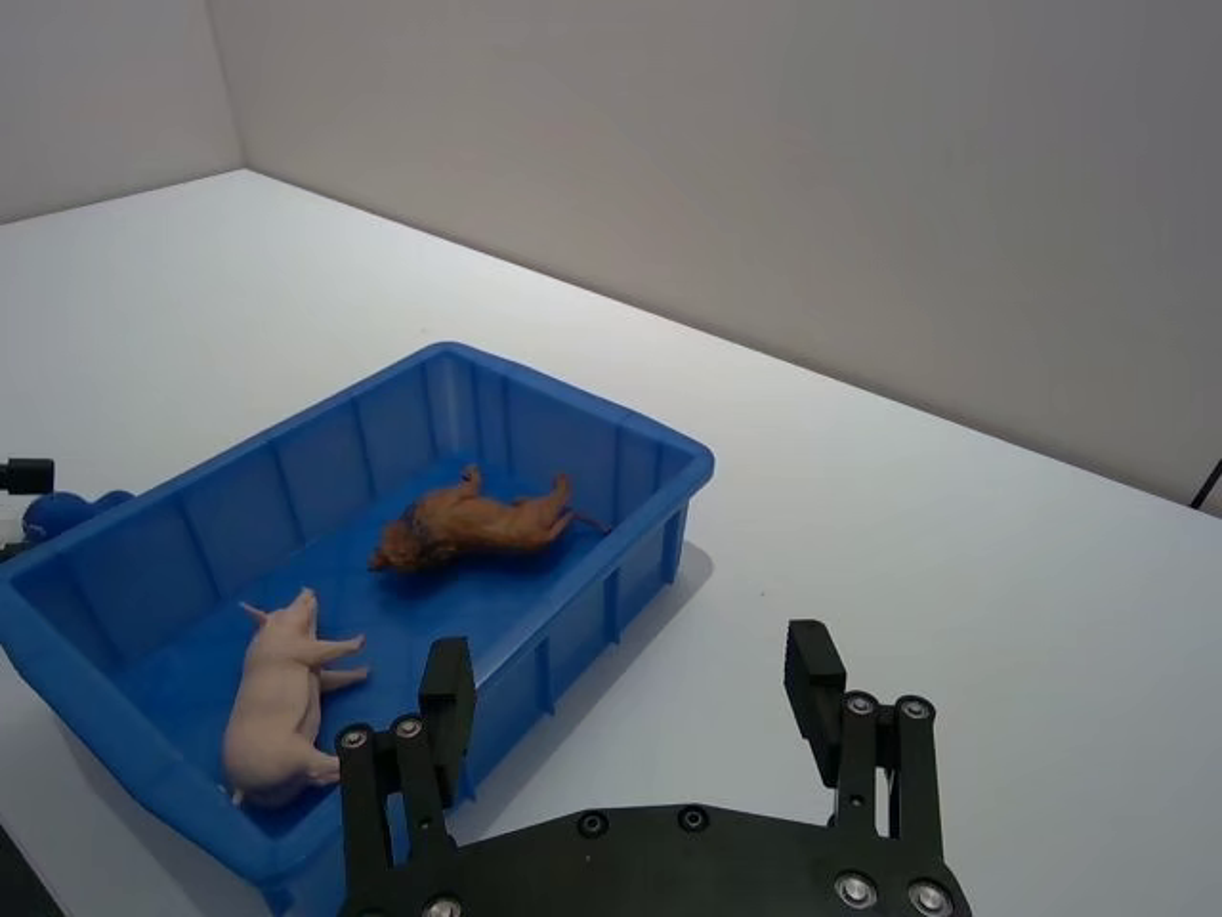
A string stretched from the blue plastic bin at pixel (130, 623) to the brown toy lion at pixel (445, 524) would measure 14 centimetres.
